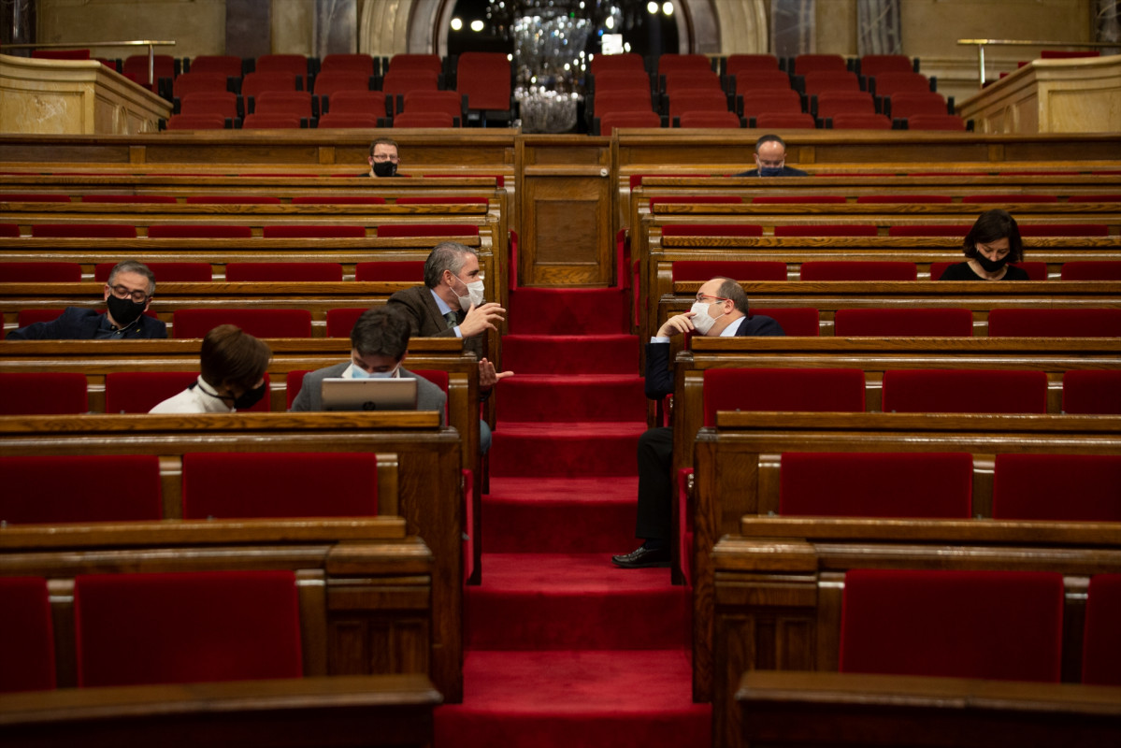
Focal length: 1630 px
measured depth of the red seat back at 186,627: 4225 millimetres
